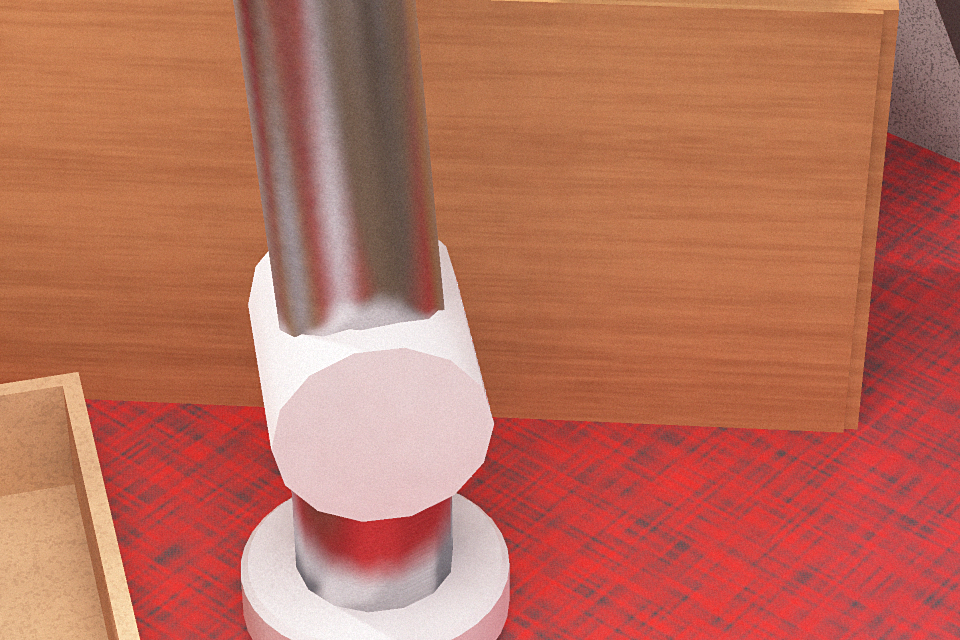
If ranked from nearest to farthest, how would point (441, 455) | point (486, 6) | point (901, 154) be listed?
point (441, 455) → point (486, 6) → point (901, 154)

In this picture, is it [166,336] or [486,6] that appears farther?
[166,336]

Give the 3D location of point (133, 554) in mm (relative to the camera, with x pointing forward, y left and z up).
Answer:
(1568, 192, -130)

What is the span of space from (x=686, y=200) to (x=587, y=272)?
7.5 centimetres

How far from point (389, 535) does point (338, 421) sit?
0.099 meters

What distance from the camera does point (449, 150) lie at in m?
1.550

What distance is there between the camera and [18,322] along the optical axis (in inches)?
64.80

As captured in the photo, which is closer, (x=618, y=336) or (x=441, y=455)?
(x=441, y=455)

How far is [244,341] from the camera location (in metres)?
1.642

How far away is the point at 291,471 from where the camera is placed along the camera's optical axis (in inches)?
54.73

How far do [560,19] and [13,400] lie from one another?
0.370 meters

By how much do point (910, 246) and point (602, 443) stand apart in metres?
0.280

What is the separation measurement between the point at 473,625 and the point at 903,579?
0.247 metres

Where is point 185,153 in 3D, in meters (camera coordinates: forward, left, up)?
(1.564, 0.163, 0.092)

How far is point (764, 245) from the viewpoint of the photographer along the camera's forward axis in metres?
1.573

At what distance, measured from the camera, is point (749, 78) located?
1507 millimetres

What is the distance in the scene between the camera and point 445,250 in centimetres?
146.5

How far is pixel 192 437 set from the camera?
1649 mm

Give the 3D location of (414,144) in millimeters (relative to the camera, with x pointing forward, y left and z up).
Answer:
(1324, 31, 82)

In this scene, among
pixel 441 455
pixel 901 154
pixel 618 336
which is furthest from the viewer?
pixel 901 154

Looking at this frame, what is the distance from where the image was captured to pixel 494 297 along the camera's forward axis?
160.9cm

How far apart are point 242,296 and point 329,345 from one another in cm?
26.6

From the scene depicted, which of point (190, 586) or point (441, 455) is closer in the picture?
point (441, 455)
